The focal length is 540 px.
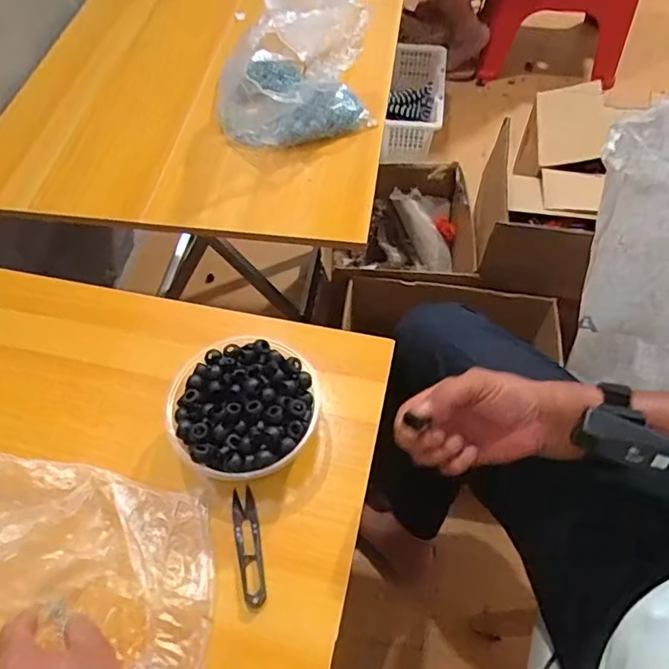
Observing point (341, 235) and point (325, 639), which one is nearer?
point (325, 639)

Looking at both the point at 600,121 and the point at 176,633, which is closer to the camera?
the point at 176,633

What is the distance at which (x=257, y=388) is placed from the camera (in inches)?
19.68

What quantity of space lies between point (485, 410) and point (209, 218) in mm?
433

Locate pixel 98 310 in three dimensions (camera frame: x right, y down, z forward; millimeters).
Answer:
(-277, -28, 625)

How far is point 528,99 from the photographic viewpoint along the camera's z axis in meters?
1.674

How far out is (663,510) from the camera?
1.586 ft

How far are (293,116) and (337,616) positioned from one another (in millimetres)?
617

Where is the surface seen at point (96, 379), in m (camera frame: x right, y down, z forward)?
(-0.258, 0.049, 0.578)

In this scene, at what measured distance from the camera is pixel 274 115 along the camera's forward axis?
2.444 feet

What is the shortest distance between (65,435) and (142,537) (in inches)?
5.72

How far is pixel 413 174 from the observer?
3.647ft

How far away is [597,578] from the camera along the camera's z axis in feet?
1.697

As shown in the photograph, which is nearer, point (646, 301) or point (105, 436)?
point (105, 436)

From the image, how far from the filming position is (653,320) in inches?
27.36

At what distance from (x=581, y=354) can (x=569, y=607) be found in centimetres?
38.1

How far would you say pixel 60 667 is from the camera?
1.121ft

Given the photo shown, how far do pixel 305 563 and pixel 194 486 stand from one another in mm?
128

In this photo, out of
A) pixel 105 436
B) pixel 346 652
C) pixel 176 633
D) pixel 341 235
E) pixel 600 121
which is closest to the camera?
pixel 176 633

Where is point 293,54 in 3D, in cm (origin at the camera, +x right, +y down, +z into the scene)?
(-6.2, -41.5, 80.3)

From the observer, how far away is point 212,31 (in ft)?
3.115

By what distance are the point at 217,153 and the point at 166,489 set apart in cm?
47.1

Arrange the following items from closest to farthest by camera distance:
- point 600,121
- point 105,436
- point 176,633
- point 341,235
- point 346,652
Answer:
point 176,633 < point 105,436 < point 341,235 < point 346,652 < point 600,121
